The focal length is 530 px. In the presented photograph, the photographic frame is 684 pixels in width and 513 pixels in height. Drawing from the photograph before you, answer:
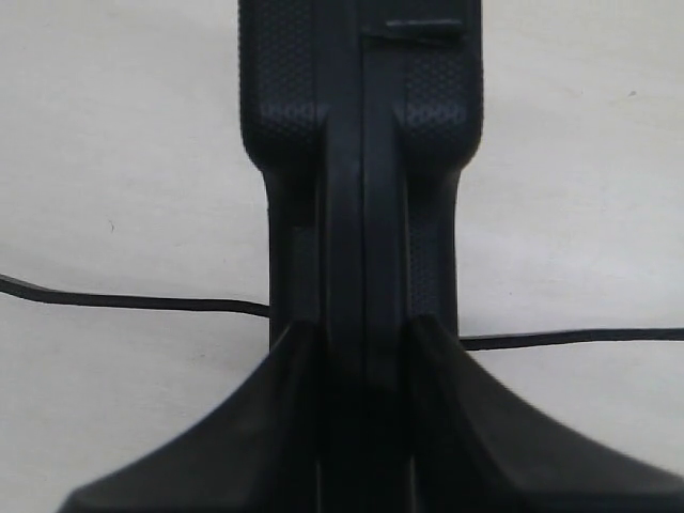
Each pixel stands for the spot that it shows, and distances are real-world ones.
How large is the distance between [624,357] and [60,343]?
0.35 metres

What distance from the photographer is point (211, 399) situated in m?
0.33

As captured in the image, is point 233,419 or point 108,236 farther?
point 108,236

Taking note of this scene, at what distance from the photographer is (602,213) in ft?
1.08

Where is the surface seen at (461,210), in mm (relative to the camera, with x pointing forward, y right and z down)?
(330, 75, -13)

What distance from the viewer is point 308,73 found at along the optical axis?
11.5 cm

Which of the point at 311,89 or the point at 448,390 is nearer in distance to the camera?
the point at 448,390

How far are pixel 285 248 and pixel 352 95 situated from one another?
0.140 feet

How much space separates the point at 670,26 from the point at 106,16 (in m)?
0.35

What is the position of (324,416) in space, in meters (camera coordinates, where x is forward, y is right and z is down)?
(0.108, -0.003, 0.038)

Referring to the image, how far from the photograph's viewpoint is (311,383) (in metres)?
0.10

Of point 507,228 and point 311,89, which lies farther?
point 507,228

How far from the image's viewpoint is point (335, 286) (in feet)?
0.36

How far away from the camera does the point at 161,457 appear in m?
0.07

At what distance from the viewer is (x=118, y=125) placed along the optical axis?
329 mm

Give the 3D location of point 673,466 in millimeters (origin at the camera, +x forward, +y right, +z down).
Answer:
(329, 207, 146)

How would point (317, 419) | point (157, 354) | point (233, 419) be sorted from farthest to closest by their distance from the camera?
point (157, 354), point (317, 419), point (233, 419)

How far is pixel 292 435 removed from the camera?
0.08m

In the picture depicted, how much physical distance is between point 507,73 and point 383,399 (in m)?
0.28

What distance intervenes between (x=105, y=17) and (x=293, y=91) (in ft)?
0.90

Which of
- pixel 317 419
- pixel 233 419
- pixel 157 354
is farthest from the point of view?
pixel 157 354

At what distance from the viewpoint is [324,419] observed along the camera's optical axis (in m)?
0.11

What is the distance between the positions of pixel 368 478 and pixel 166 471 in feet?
0.18
